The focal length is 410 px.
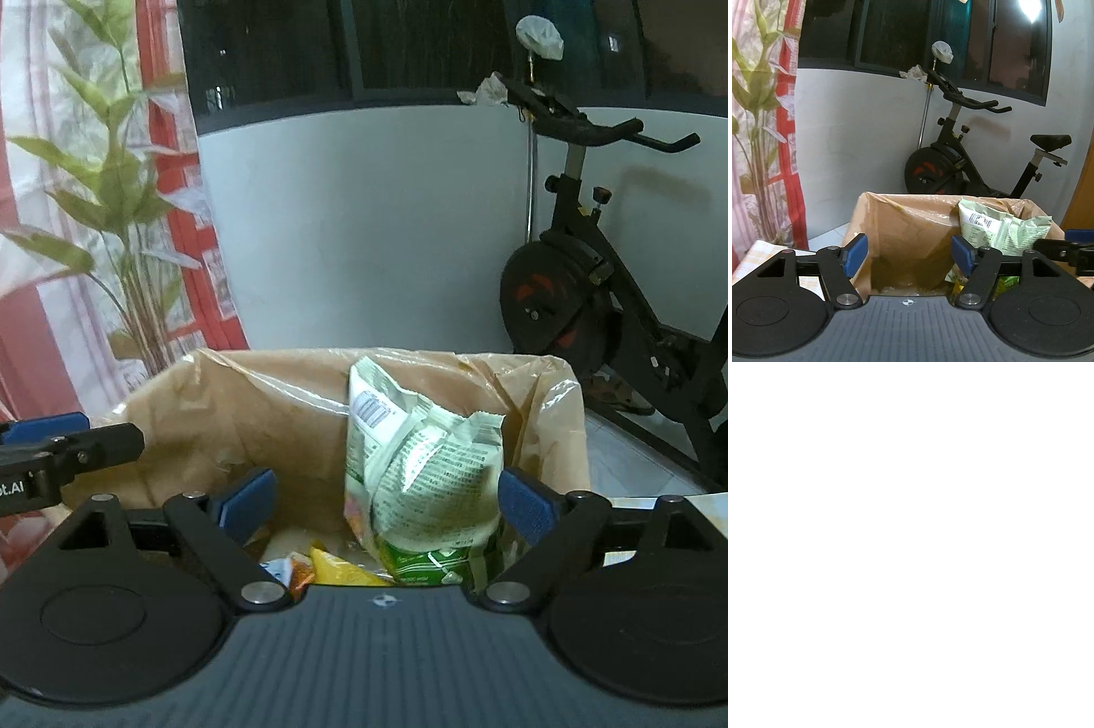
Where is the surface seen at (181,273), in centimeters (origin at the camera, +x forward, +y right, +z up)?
(69.3, -32.9, 16.2)

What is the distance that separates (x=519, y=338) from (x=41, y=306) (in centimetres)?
133.6

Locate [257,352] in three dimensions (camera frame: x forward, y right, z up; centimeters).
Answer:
(33.0, -8.6, 0.9)

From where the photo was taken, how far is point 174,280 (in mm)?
684

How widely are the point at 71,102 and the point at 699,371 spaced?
137.6 centimetres

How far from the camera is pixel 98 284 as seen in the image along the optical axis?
0.55 meters

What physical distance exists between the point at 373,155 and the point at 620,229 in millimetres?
815

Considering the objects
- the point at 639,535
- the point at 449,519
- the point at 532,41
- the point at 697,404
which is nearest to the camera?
the point at 639,535

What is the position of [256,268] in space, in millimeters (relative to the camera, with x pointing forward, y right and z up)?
(1068, -288, 253)

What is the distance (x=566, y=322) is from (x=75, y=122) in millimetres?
1273

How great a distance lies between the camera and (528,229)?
141.3cm

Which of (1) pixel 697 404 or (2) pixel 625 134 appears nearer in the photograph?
(2) pixel 625 134

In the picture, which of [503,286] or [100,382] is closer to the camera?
[100,382]

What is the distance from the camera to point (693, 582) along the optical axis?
4.4cm

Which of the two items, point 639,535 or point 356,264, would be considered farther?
point 356,264

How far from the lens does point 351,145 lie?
1068mm

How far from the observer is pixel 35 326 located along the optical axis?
0.45m

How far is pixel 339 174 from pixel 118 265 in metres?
0.71

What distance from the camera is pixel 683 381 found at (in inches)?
32.90

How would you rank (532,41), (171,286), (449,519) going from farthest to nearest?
(532,41), (171,286), (449,519)

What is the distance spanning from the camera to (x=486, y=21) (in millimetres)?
1151

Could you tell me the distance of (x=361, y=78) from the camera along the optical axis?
43.08 inches

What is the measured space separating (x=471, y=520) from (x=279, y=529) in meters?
0.26
